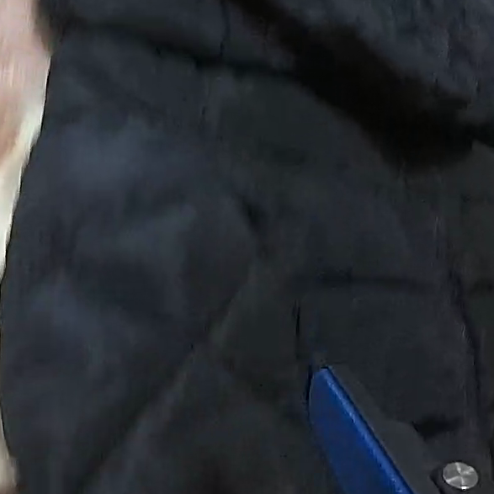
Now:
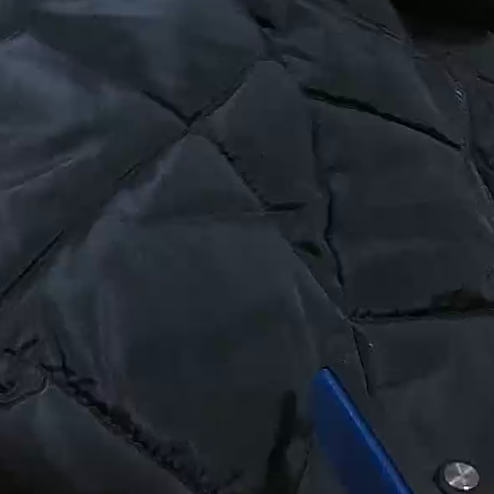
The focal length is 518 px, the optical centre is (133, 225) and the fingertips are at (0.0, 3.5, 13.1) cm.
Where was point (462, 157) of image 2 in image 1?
[434, 300]
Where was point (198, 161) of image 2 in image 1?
[202, 374]
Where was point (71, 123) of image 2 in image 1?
[103, 364]
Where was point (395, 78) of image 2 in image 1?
[375, 238]
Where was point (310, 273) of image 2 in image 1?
[289, 438]
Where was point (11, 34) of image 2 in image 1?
[50, 281]
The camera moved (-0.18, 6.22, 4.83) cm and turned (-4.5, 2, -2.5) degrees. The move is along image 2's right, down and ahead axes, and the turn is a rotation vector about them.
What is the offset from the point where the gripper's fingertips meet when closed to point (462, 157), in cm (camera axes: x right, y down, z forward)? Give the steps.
Same point in image 1: (434, 300)
Lens distortion: too large to triangulate
Depth: about 21.9 cm
Right of the camera: about 16.4 cm
Down from the camera: about -3.4 cm
From the fingertips = (right, down, depth) - fingertips = (16.4, -3.4, 21.9) - (0.0, 3.5, 13.1) = (16.4, -6.9, 8.8) cm
Would closing now pinch that exact spot? no
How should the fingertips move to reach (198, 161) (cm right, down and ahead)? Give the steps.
Same point in image 1: (202, 374)
Lens distortion: small
Corrected for the turn = (202, 374) rotated by (4.5, -2, 2.5) degrees = (177, 333)
Shift in y = 333 - 161 = 172 px
Pixels from centre = 333 - 225 = 108 px
Depth = (focal length * move down - pixels from centre * move ahead) / shift = (518 * 6.22 - 108 * 4.83) / 172 = (3221.96 - 521.64) / 172 = 2700.32 / 172 = 15.7 cm
Right of the camera = (x - centre x) * depth / focal length = (198 - 133) * 15.7 / 518 = 2.0 cm
Down from the camera = (y - centre y) * depth / focal length = (161 - 225) * 15.7 / 518 = -1.9 cm
From the fingertips = (right, down, depth) - fingertips = (2.0, -1.9, 15.7) - (0.0, 3.5, 13.1) = (2.0, -5.4, 2.6) cm
Would closing now pinch that exact spot? no
